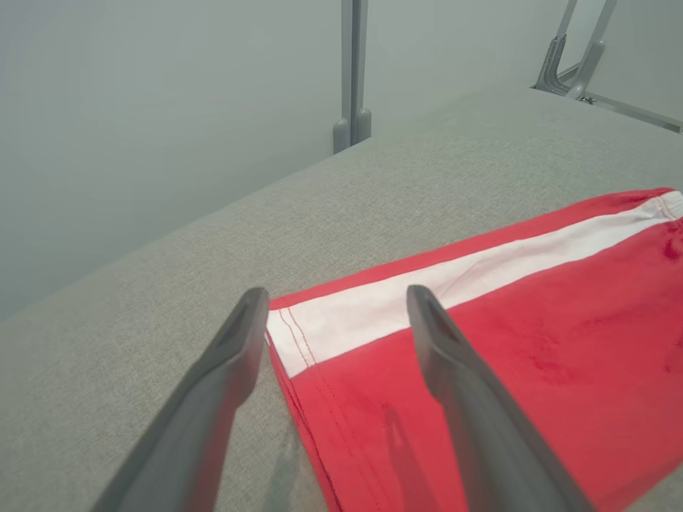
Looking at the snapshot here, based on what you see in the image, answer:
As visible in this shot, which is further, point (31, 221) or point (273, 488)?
point (31, 221)

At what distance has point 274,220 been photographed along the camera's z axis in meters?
0.31

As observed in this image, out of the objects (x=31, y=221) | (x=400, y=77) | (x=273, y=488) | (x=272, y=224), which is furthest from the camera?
(x=400, y=77)

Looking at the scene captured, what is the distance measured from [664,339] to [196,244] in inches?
12.95

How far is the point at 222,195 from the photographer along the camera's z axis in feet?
2.04

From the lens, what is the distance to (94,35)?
0.38m

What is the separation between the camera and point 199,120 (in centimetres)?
51.9

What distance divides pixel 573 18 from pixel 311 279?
4.126 ft

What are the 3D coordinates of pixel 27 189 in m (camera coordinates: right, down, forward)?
(-0.382, -0.081, 0.412)

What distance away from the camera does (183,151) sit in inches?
20.76

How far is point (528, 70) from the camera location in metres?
1.08

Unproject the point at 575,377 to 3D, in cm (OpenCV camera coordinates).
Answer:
(12.7, 6.6, 18.9)

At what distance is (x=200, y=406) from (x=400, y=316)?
0.521ft

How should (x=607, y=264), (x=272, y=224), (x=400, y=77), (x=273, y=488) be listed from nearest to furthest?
1. (x=273, y=488)
2. (x=607, y=264)
3. (x=272, y=224)
4. (x=400, y=77)

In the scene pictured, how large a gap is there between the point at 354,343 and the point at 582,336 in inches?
5.21

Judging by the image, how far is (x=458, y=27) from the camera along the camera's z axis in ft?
2.56

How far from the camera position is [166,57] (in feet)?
1.44

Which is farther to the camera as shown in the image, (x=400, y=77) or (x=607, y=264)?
(x=400, y=77)

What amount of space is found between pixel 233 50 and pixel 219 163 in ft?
0.57

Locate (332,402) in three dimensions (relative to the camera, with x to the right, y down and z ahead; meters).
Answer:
(-0.005, 0.076, 0.184)

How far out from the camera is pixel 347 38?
2.061 feet

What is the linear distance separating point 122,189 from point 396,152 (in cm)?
39.1

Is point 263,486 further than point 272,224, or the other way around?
point 272,224
